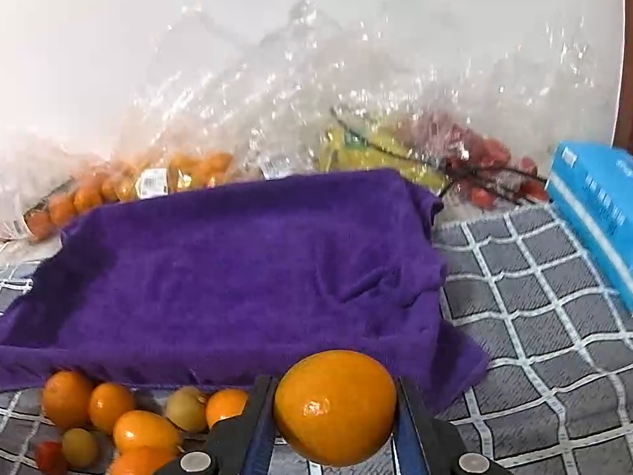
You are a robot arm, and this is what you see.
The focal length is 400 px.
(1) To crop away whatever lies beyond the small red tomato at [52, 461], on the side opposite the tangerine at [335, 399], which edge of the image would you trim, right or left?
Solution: left
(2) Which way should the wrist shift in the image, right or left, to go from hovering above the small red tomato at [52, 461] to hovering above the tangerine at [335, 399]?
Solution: right
